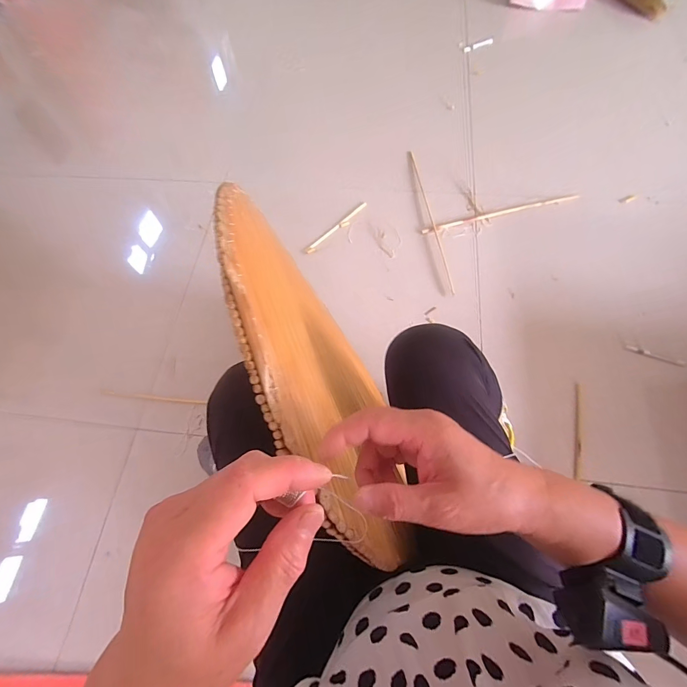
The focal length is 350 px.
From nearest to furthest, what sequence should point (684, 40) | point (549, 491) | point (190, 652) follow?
point (190, 652)
point (549, 491)
point (684, 40)

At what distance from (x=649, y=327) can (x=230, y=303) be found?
1.003 m

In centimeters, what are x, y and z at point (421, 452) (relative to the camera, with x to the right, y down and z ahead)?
(4.9, 6.9, 22.1)

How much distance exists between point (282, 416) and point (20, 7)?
8.673 ft

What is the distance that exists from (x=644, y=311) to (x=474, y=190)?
0.551 metres

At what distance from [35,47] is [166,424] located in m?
2.279

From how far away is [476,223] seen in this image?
1.006 meters

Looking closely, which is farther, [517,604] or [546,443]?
[546,443]

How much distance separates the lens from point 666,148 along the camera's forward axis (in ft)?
3.459

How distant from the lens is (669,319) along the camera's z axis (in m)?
0.842

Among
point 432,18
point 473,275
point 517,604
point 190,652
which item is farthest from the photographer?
point 432,18

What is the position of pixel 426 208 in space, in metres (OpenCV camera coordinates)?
(0.247, -0.400, 1.029)

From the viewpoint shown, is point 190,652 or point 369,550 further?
point 369,550

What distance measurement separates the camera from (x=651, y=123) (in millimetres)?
1143

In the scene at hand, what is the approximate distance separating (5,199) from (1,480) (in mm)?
1525

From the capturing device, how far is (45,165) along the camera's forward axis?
79.30 inches

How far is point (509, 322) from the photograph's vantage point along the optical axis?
2.863 ft

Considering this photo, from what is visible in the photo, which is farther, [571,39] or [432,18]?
[432,18]

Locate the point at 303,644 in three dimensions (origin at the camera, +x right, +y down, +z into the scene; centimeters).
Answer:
(-4.0, 30.4, 35.2)

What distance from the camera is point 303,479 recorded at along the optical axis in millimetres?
158

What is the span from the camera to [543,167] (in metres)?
1.140

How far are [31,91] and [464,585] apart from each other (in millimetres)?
2789

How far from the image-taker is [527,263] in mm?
942
